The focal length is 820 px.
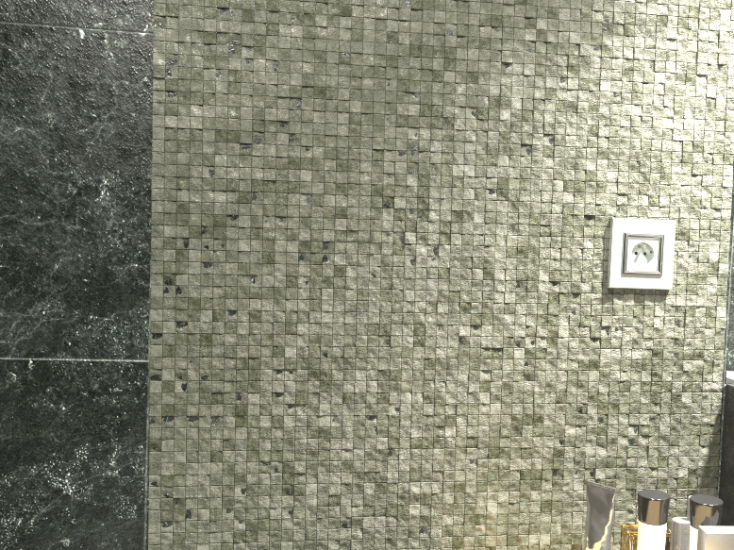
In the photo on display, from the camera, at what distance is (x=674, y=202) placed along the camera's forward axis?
1.48 meters

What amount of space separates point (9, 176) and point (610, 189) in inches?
40.5

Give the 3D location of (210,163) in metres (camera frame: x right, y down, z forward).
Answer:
(-0.26, -0.19, 1.43)

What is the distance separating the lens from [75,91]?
1416 millimetres

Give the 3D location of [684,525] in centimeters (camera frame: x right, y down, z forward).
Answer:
(339, 268, 855)

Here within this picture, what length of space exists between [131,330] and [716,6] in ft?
3.92

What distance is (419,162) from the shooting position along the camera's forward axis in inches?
57.1

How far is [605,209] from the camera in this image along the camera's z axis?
147 centimetres

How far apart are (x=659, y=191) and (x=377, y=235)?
0.53 m

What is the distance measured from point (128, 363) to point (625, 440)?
90 cm

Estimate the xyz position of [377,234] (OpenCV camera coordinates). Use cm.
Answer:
(2, -7, 145)

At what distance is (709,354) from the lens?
1500mm

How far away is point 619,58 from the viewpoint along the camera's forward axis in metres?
1.45

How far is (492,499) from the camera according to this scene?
1.50 meters

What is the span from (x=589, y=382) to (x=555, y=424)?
0.33 ft

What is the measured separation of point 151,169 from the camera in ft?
4.69

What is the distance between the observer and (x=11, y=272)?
143cm

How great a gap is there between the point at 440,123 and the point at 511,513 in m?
0.72
